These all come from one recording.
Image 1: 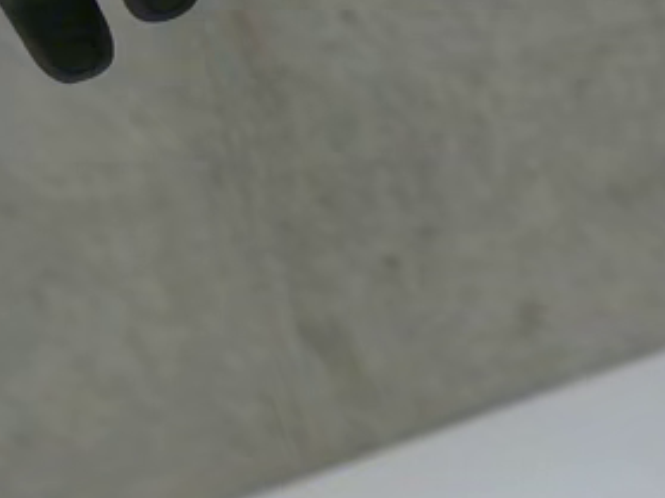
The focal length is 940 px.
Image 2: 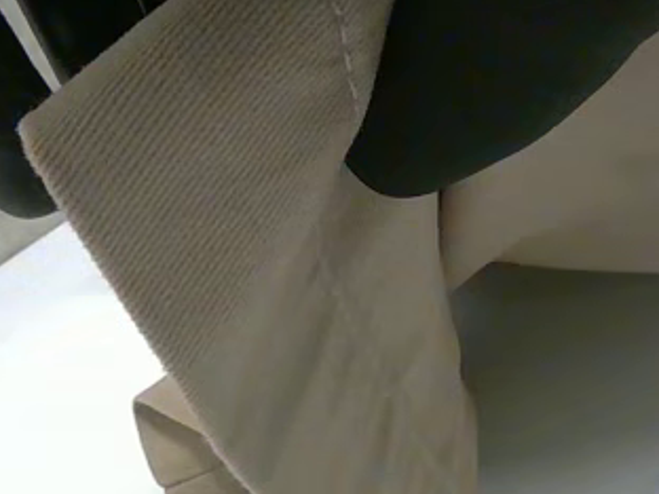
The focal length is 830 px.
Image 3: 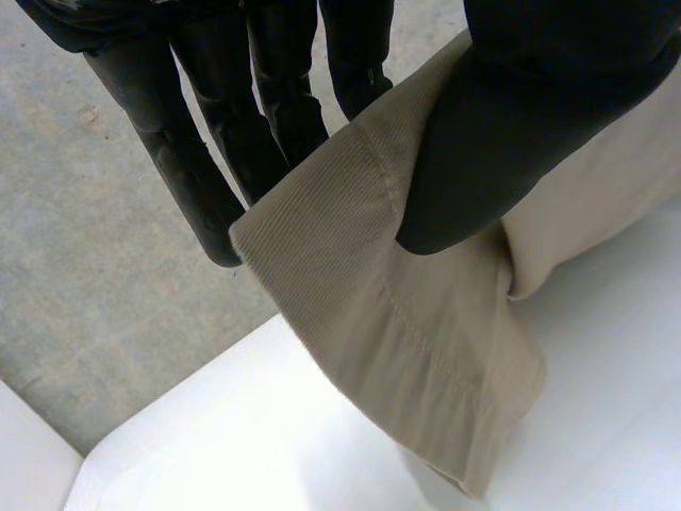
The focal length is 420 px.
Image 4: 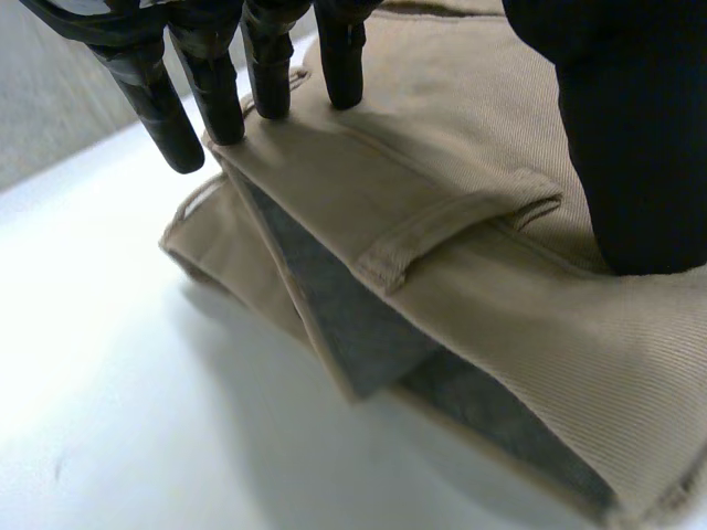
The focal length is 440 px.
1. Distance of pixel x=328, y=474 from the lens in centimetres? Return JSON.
{"estimate_cm": 23.0}
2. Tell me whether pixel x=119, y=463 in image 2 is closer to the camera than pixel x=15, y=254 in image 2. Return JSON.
{"estimate": true}
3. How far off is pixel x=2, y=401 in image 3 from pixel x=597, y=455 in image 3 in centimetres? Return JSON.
{"estimate_cm": 72.4}
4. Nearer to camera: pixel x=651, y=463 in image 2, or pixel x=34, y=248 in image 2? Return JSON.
{"estimate": "pixel x=651, y=463 in image 2"}
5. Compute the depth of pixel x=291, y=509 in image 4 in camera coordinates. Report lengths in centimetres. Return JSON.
{"estimate_cm": 22.2}
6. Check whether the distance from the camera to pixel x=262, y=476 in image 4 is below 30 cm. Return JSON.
{"estimate": true}
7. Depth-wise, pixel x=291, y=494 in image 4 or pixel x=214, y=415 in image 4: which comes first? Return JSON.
{"estimate": "pixel x=291, y=494 in image 4"}
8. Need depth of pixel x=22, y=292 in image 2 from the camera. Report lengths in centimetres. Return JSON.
{"estimate_cm": 58.0}
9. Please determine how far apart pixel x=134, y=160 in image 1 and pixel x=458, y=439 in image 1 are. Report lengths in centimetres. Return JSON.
{"estimate_cm": 33.6}
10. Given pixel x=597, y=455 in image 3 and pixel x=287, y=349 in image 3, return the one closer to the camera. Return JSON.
{"estimate": "pixel x=597, y=455 in image 3"}
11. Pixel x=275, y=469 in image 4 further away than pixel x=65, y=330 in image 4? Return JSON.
{"estimate": false}
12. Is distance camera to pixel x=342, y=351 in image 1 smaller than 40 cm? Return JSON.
{"estimate": false}
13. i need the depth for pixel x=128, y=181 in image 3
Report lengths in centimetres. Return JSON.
{"estimate_cm": 62.6}
